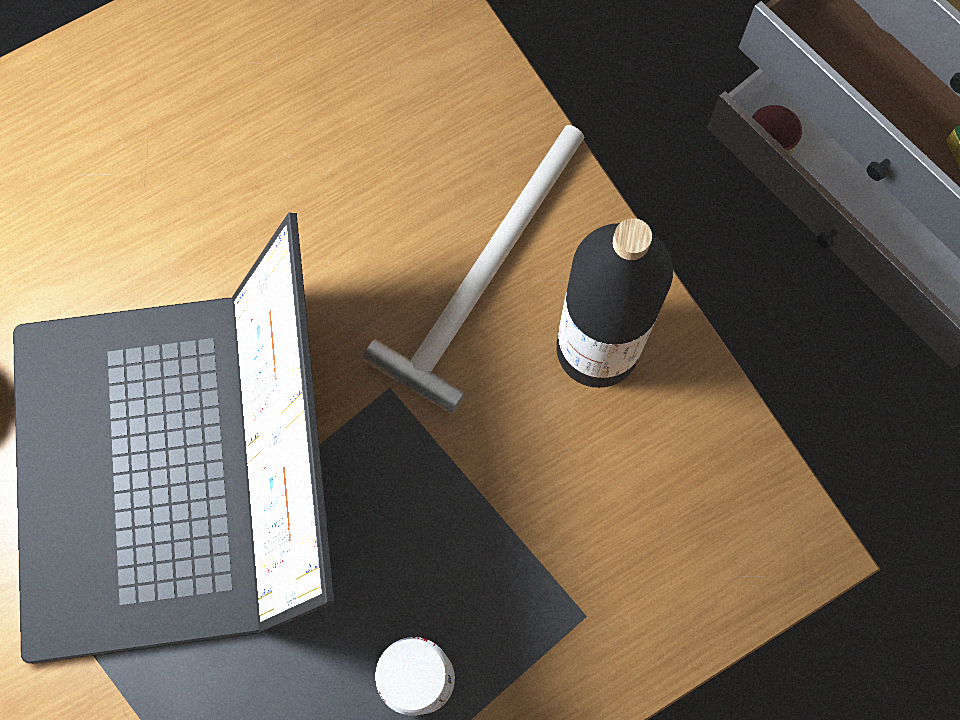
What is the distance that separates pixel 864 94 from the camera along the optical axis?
1679 millimetres

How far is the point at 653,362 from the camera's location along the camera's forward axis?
1245 millimetres

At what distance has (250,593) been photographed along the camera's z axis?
1.167 metres

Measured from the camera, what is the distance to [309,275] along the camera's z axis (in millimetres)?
1274

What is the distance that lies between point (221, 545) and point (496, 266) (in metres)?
0.403

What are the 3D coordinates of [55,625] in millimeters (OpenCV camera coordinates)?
(-416, 260, 1159)

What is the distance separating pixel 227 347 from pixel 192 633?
0.961 feet

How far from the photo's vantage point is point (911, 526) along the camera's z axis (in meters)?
1.881

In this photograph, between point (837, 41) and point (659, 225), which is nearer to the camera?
point (837, 41)

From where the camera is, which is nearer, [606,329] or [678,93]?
[606,329]

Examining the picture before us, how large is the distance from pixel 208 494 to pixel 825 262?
48.12 inches

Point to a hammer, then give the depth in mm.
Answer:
(473,286), 1243 mm

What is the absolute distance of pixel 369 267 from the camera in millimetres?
1276

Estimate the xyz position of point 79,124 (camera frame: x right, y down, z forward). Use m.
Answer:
(-0.449, -0.264, 1.326)

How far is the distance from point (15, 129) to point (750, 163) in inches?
43.86

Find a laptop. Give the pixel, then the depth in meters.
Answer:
(170,470), 1.201 meters

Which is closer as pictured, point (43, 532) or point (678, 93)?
point (43, 532)

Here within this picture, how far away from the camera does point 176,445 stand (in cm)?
120.8

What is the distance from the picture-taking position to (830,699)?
1.808 meters
